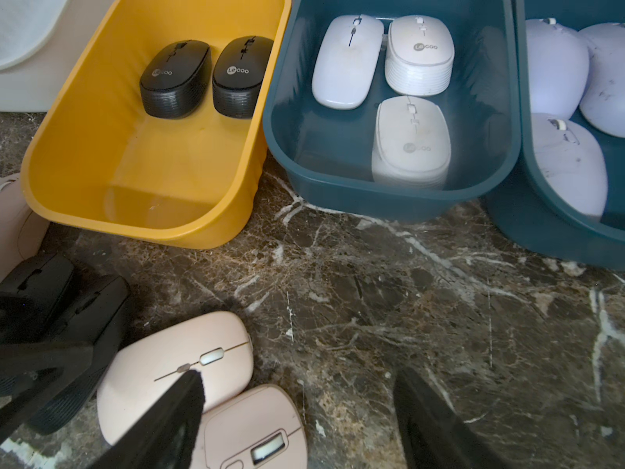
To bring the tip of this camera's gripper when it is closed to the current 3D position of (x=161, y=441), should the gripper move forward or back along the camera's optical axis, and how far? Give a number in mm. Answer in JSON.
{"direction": "back", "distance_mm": 29}

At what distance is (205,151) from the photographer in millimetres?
246

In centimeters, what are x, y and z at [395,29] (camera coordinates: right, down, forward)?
(7.9, -18.6, 25.9)

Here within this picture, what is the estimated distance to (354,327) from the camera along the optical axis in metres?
0.197

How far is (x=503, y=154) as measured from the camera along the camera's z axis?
16.7cm

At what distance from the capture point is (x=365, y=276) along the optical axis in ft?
0.685

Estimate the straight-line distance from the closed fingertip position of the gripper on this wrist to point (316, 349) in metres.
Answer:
0.101

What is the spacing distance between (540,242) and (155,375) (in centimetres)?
26.9

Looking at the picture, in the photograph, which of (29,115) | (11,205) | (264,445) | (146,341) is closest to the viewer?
(264,445)

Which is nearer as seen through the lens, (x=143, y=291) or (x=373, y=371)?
(x=373, y=371)

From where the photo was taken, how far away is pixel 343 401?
182mm

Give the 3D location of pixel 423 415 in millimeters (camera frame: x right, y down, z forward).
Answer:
(31, 48, 77)

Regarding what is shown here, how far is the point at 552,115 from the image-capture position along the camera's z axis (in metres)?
0.231

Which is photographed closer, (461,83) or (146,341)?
(146,341)

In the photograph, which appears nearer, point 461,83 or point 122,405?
point 122,405

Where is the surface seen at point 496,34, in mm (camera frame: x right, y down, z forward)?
(140, -143, 208)

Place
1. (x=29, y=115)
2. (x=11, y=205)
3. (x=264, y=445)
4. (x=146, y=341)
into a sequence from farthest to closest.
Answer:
(x=29, y=115) → (x=11, y=205) → (x=146, y=341) → (x=264, y=445)

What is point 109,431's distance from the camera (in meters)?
0.165

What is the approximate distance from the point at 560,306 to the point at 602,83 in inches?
7.06

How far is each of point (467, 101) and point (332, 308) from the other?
0.656 feet

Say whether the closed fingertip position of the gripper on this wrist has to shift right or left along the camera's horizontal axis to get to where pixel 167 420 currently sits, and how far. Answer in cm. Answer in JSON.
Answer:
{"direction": "left", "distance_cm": 3.5}

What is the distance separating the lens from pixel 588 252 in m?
0.176

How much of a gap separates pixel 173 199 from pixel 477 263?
0.259 metres

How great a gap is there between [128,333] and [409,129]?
0.268 metres

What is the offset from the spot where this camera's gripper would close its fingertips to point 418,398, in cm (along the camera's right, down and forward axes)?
(3.6, -0.5, -1.5)

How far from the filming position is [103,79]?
220mm

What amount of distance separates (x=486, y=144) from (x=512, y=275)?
0.093m
